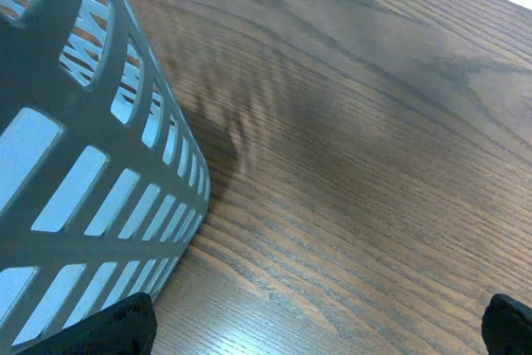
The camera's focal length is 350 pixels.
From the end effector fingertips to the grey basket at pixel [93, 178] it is 7.4cm.
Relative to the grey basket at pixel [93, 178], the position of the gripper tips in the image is lower.
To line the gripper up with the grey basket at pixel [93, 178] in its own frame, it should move 6.4cm to the left and 3.2cm up.
